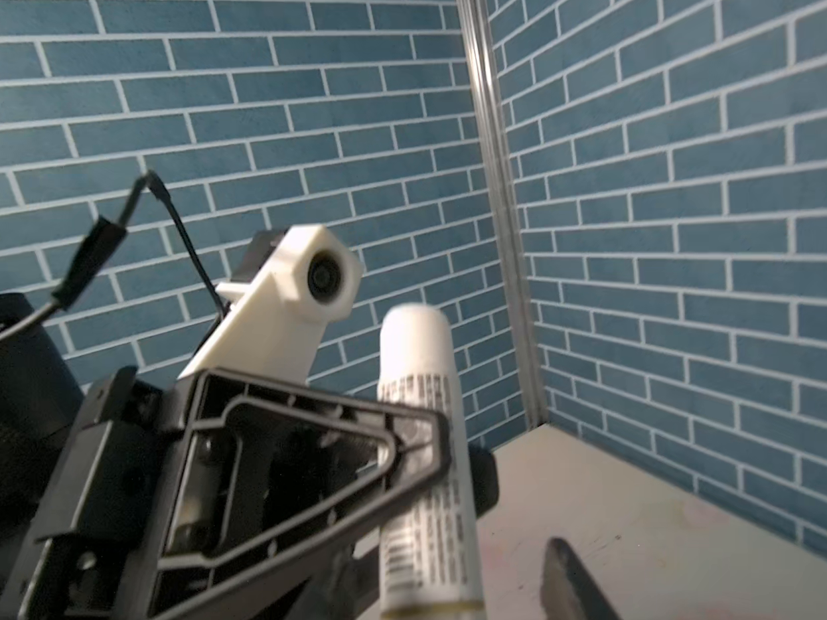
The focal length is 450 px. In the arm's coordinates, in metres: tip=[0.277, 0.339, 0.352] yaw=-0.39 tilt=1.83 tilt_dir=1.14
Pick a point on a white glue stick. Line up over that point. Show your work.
White glue stick: at (435, 567)
Spot straight below the gripper: (449, 618)
Offset right in the image ≈ -0.002 m
Offset up in the image ≈ 0.008 m
Image right, in the arm's axes = (cos(yaw), sin(yaw)) = (cos(-0.39), sin(-0.39)) = (0.925, -0.380)
Image up, in the arm's axes = (-sin(yaw), cos(yaw)) = (0.380, 0.925)
Move = offset right · image right + offset up · image up = -0.002 · (0.925, -0.380) + 0.008 · (0.380, 0.925) = (0.001, 0.008) m
Goal = tip + move = (0.277, 0.339) + (0.001, 0.008) = (0.278, 0.347) m
Distance to move = √(0.001² + 0.008²) = 0.008 m
Lined up before moving (within 0.02 m)? 0.008 < 0.02, so yes
